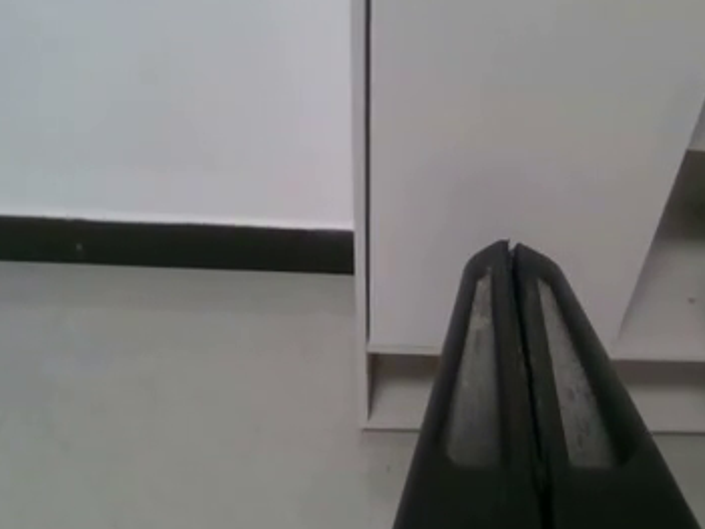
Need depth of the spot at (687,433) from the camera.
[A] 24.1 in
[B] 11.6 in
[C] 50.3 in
A
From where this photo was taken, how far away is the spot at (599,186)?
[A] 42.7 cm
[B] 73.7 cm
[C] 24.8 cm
A
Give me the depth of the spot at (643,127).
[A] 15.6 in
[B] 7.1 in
A
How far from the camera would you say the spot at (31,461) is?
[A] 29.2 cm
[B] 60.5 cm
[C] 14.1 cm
B
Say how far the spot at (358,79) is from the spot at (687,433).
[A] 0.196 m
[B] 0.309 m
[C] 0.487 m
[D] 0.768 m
C
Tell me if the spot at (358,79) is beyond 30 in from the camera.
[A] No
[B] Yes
A
